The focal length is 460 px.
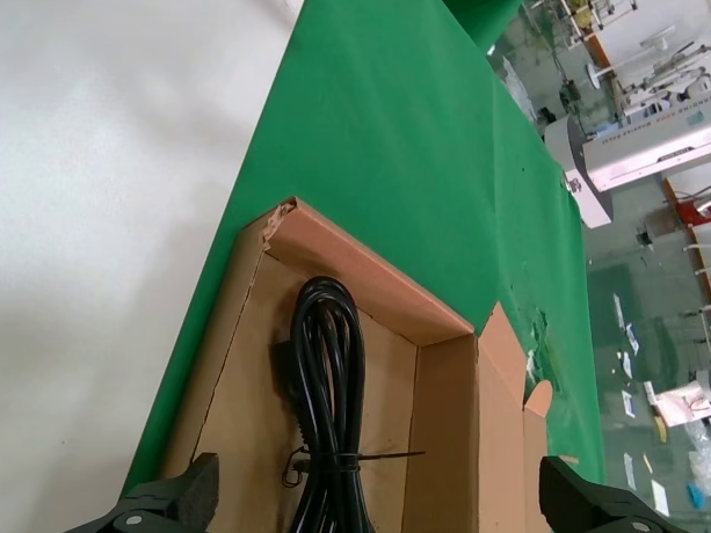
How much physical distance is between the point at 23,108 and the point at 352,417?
0.694 ft

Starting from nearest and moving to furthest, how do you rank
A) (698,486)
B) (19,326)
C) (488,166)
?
(19,326) < (488,166) < (698,486)

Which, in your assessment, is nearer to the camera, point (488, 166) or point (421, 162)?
point (421, 162)

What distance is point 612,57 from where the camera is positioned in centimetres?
482.4

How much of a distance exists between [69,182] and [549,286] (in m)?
0.57

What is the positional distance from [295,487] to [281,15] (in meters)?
0.33

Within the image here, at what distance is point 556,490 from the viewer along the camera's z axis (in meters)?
0.13

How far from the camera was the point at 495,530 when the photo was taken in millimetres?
309

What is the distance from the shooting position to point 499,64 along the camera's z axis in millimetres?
3228

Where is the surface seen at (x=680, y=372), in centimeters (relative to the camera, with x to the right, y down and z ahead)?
(308.0, 100.7, 426.5)

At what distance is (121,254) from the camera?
20.9cm

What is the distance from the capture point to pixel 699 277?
5786 millimetres

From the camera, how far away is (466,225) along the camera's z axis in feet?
1.58

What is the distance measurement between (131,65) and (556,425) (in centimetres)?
52.1

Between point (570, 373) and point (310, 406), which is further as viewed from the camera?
point (570, 373)

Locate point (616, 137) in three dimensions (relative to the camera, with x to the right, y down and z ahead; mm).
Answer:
(1637, -811, 2846)

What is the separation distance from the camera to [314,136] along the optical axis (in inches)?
13.28
